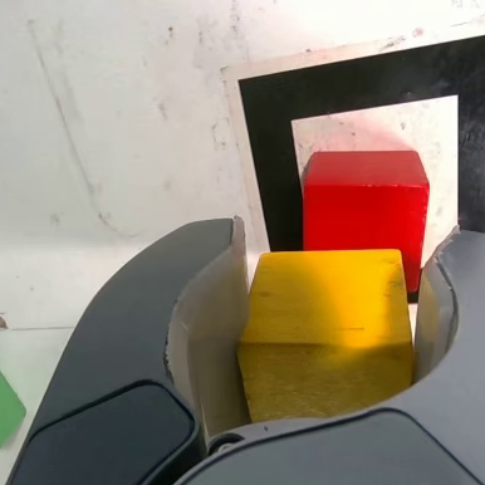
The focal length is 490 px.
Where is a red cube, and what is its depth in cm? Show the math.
Location: (365, 196)
Edges: (304, 209), (425, 223)
Apparent size = √((425 - 304)² + (223 - 209)²) = 122 px
True size ≈ 4.0 cm
Distance = focal length × true size / apparent size = 490 × 4.0 / 122 = 16.1 cm
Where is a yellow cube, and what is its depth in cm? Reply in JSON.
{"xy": [312, 375], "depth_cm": 11.2}
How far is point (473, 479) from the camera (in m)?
0.05
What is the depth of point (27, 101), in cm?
21.1
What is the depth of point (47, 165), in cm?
22.4
